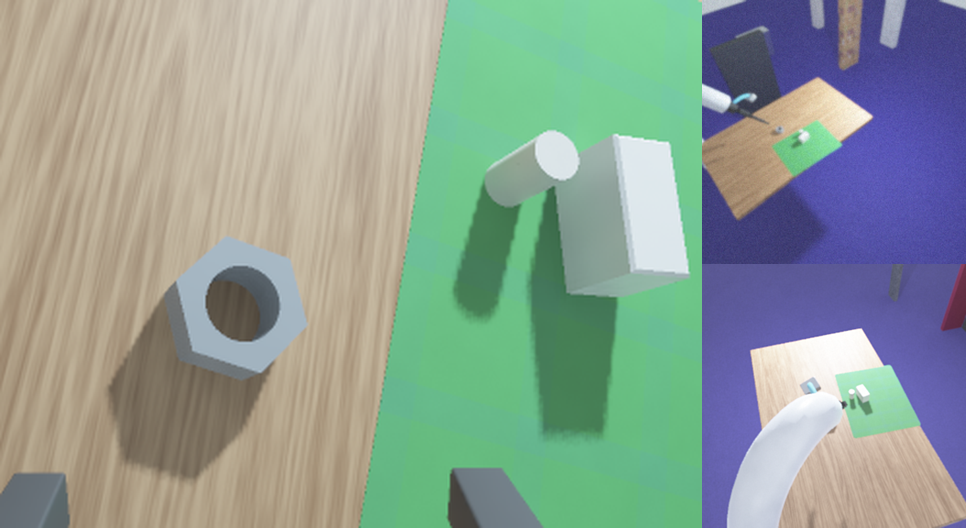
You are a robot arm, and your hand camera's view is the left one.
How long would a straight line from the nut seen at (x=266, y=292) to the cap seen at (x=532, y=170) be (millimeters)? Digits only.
109
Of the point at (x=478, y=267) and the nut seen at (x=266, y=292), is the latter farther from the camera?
No.
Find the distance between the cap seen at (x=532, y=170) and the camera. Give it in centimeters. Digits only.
28.8
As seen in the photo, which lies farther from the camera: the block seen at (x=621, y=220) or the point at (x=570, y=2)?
point at (x=570, y=2)
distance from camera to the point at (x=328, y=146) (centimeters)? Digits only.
28.8
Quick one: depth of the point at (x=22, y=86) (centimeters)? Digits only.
24.4
